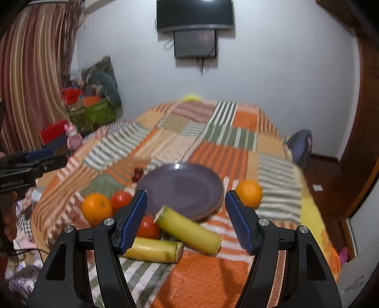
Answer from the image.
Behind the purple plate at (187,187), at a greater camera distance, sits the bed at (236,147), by 16cm.
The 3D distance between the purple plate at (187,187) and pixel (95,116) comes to 148cm.
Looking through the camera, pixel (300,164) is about 109cm away.
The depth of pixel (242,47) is 98cm.
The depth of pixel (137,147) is 51cm.
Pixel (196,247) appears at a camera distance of 19cm.
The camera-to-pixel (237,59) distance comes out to 107cm.
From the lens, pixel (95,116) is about 133cm away.
